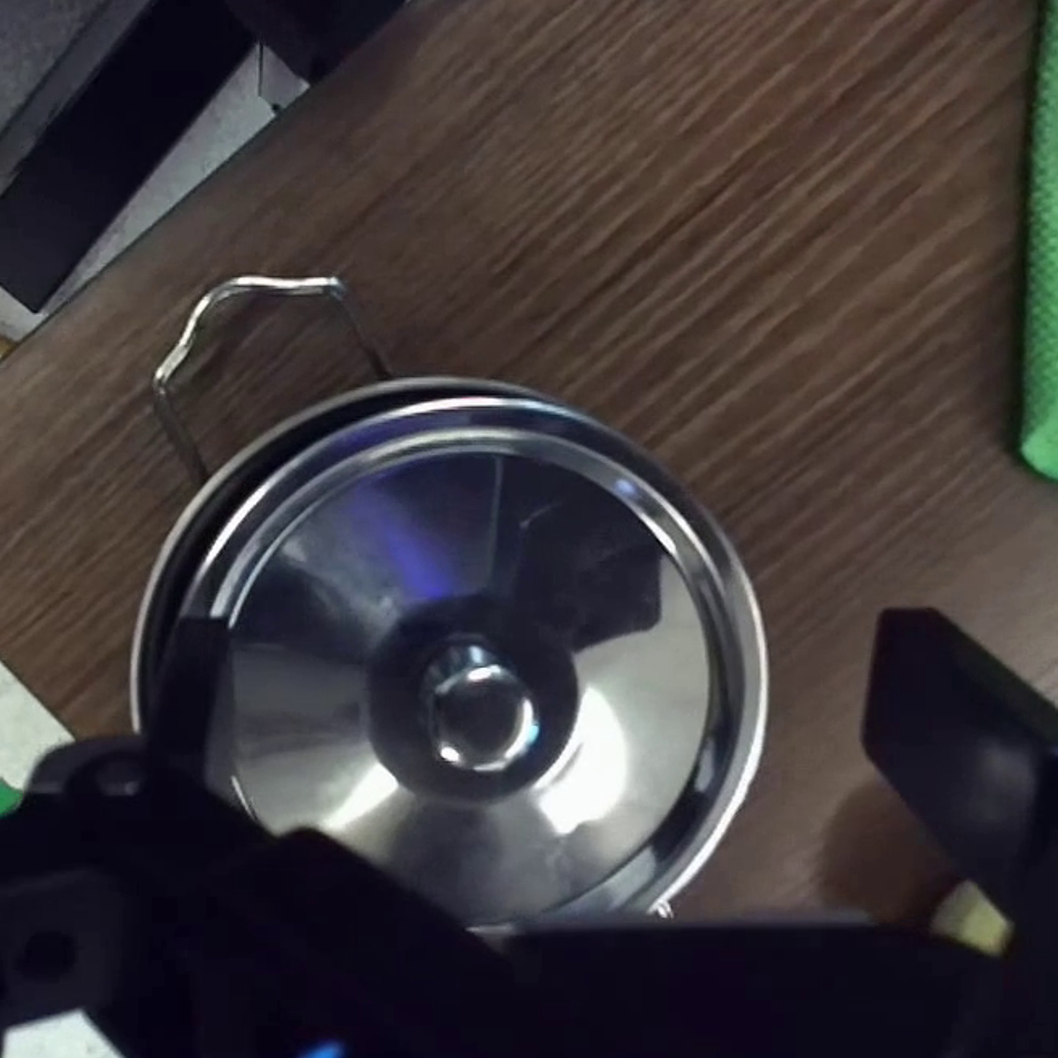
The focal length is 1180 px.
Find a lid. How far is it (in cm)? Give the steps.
Pixel: (476, 589)
Edge pixels: (224, 523), (747, 776)
Span in pixels = √((747 − 224)² + (776 − 523)²) = 581 px
Actual span ≈ 9.2 cm
Distance from the camera = focal length × actual span ÷ span in pixels = 1180 × 9.2 ÷ 581 = 18.7 cm
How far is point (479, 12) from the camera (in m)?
0.20
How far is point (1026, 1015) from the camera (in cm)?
7.9
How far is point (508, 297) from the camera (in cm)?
21.1
